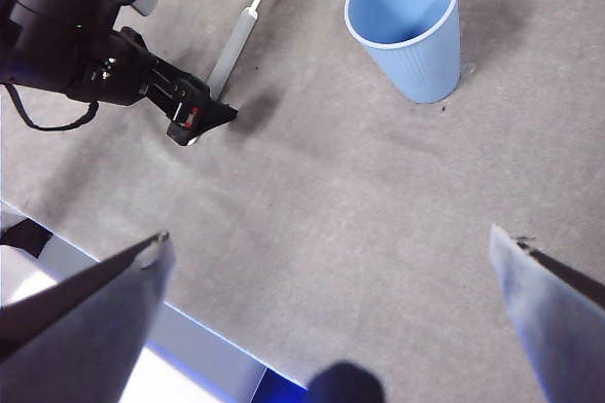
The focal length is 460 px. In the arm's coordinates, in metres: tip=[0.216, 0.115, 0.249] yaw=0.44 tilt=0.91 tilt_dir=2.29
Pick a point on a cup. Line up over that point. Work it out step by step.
Cup: pixel (401, 4)
Where the gripper would land: (446, 341)
Error right in the image ≈ 0.000 m
Error up in the image ≈ 0.247 m
Image right, in the arm's axes = (cos(yaw), sin(yaw)) = (cos(0.44), sin(0.44)) = (0.905, 0.426)
Image up, in the arm's axes = (-sin(yaw), cos(yaw)) = (-0.426, 0.905)
Move = error right × image right + error up × image up = 0.000 × (0.905, 0.426) + 0.247 × (-0.426, 0.905) = (-0.105, 0.224) m
Goal = tip + move = (0.216, 0.115) + (-0.105, 0.224) = (0.111, 0.339) m
Length of the move = √((-0.105)² + 0.224²) = 0.247 m
Lined up to begin with (within 0.02 m)? 0.247 ≥ 0.02, so no
